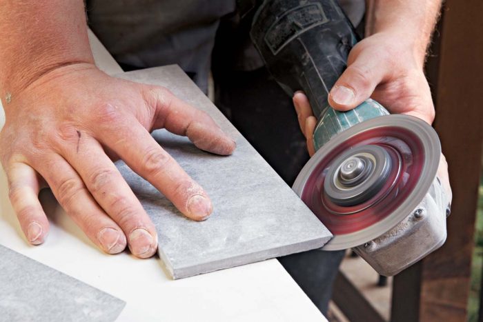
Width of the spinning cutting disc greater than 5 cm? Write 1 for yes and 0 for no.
1

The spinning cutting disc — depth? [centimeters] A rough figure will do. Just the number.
72

